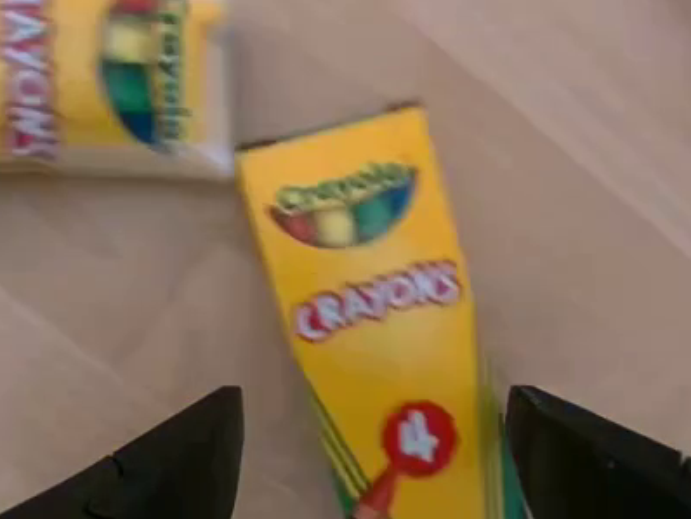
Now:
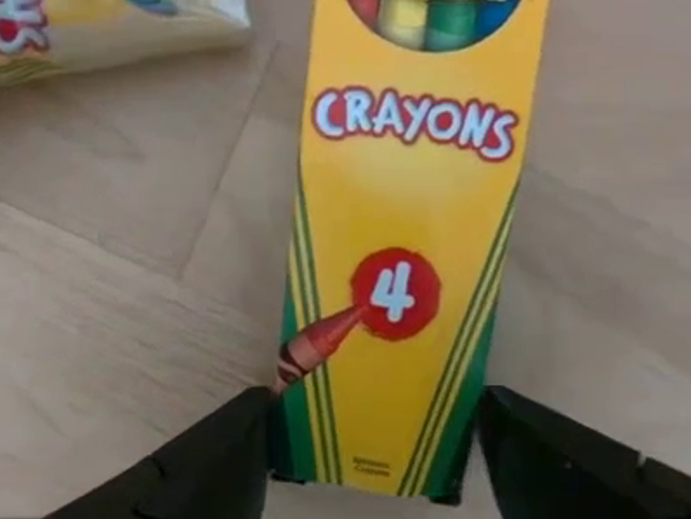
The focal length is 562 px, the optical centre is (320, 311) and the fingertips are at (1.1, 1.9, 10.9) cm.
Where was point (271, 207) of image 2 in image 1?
[219, 320]
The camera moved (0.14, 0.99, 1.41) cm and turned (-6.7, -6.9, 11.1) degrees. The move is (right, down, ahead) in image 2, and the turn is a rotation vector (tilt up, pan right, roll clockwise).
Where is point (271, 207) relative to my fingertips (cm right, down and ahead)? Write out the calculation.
Same point in image 1: (219, 320)
Lens distortion: small
With the camera's turn undone = (219, 320) rotated by (6.7, 6.9, -11.1) degrees = (284, 267)
Disparity in y = 267 − 207 = 60 px
Pixels from centre = 267 − 311 = -44 px
Depth = (focal length × move down − pixels from centre × move ahead) / disparity = (562 × 0.99 − (-44) × 1.41) / 60 = (556.38 − (-62.04)) / 60 = 618.42 / 60 = 10.3 cm
Right of the camera = (x − centre x) × depth / focal length = (271 − 320) × 10.3 / 562 = -0.9 cm
Down from the camera = (y − centre y) × depth / focal length = (207 − 311) × 10.3 / 562 = -1.9 cm
Offset = (right, down, depth) − fingertips = (-0.9, -1.9, 10.3) − (1.1, 1.9, 10.9) = (-2.0, -3.8, -0.6) cm
Is that point where the fingertips would close? no
